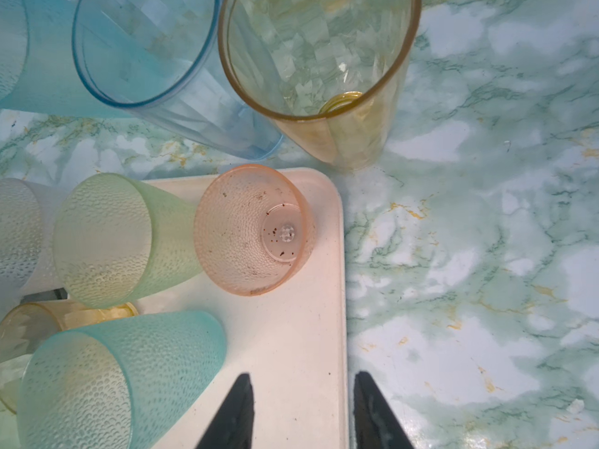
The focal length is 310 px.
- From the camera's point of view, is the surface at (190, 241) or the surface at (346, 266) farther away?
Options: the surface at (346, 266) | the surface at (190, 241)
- the surface at (346, 266)
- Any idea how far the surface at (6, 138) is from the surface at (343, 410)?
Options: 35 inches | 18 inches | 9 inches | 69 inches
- 18 inches
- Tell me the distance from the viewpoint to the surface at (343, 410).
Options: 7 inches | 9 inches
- 9 inches
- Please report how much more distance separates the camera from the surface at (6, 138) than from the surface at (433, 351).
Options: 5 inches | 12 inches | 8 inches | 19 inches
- 5 inches
